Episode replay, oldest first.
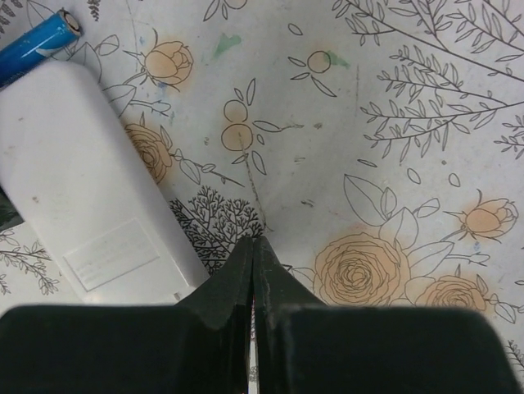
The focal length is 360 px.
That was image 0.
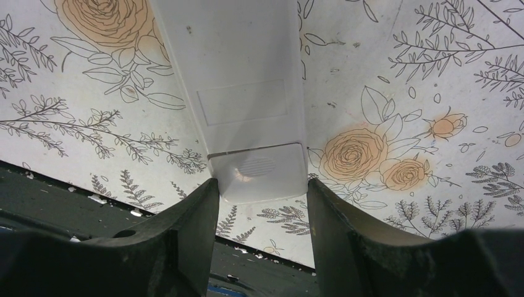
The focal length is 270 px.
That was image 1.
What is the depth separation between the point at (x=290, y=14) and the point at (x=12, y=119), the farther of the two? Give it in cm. 3.1
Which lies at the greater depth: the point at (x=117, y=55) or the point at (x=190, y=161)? point at (x=190, y=161)
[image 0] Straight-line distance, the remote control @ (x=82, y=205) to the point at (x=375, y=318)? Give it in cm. 13.1
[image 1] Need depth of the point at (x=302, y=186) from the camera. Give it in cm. 14.8
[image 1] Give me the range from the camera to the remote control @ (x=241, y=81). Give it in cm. 11.8
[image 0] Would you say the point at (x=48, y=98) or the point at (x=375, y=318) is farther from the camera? point at (x=48, y=98)
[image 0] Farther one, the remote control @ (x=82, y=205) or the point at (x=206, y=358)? remote control @ (x=82, y=205)
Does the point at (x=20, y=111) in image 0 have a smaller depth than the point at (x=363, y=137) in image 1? Yes
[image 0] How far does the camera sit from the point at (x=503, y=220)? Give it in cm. 14.1
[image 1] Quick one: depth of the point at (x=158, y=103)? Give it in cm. 13.7
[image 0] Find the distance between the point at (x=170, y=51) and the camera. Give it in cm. 13.6
